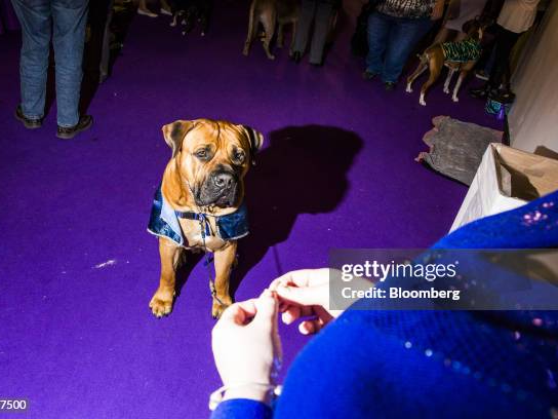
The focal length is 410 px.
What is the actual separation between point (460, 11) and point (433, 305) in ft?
23.0

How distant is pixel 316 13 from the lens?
5.55 metres

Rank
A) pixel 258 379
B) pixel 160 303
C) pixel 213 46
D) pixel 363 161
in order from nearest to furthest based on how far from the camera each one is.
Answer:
pixel 258 379 → pixel 160 303 → pixel 363 161 → pixel 213 46

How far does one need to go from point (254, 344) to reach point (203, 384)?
4.61 ft

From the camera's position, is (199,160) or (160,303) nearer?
(199,160)

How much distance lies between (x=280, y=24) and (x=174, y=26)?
1.62 meters

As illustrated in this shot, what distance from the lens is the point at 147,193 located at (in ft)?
10.5

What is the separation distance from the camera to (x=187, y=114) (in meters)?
4.24

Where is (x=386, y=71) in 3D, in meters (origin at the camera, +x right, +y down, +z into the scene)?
(1.47, -1.89, 5.63)

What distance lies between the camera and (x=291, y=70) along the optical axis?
564 cm

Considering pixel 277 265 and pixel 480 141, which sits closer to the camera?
pixel 277 265

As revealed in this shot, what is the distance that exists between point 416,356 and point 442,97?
228 inches

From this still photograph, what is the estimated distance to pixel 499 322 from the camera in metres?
0.55

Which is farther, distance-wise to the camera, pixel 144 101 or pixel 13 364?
pixel 144 101

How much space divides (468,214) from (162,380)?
222cm

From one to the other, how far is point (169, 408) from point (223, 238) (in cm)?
88

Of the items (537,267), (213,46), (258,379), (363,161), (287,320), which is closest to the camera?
(537,267)

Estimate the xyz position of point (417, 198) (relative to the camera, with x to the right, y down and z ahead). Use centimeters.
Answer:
(126, -10, 371)

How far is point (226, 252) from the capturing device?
2.20m

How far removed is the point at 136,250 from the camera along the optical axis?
274cm

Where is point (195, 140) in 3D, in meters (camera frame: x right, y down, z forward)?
(-0.41, -0.34, 1.99)

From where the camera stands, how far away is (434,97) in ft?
18.4

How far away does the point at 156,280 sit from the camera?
258 cm
